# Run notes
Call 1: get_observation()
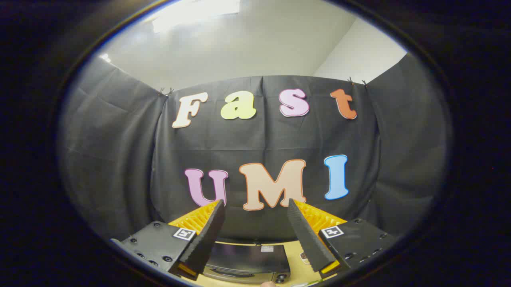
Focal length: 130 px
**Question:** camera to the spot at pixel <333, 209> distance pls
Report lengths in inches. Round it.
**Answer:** 26

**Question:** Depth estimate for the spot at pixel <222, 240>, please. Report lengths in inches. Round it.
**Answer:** 25

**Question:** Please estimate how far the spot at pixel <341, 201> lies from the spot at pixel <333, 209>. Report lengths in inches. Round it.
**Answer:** 3

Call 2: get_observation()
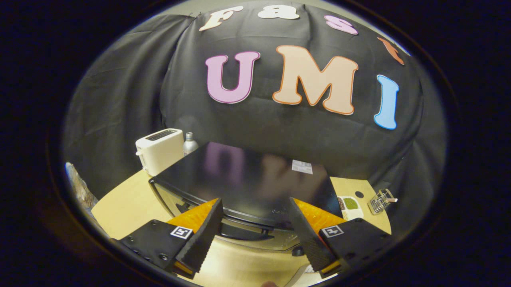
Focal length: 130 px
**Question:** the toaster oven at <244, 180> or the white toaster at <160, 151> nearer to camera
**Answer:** toaster oven

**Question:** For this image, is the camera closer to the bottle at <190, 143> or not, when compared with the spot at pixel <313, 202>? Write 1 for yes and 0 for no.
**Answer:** 0

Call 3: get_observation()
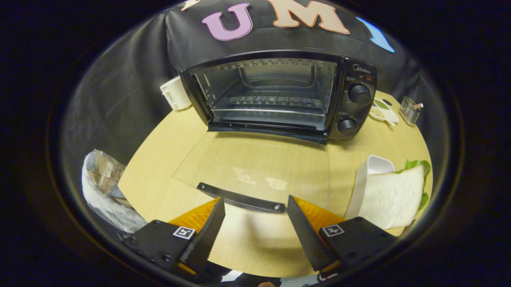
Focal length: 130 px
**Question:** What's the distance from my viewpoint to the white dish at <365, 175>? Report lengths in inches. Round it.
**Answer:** 6

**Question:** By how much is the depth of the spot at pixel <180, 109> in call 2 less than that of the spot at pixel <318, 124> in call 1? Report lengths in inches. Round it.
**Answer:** 4

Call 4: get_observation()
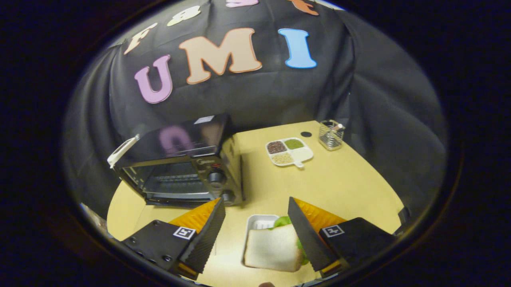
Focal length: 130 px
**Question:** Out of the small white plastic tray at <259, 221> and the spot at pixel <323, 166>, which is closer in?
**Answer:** small white plastic tray at <259, 221>

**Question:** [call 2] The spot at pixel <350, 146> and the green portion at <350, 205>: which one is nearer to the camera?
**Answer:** green portion at <350, 205>

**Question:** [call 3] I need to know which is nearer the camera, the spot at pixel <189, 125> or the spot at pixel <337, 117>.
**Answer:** spot at pixel <337, 117>

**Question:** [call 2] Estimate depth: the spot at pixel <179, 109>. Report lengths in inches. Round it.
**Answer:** 25

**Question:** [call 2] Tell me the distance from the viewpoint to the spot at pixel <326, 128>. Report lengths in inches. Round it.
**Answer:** 21

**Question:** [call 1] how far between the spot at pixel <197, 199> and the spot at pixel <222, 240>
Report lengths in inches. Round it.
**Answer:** 14

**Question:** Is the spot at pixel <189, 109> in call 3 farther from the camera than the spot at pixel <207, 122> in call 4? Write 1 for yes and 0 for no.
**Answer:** 1

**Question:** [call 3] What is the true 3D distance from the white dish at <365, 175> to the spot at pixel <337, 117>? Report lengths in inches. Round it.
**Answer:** 5

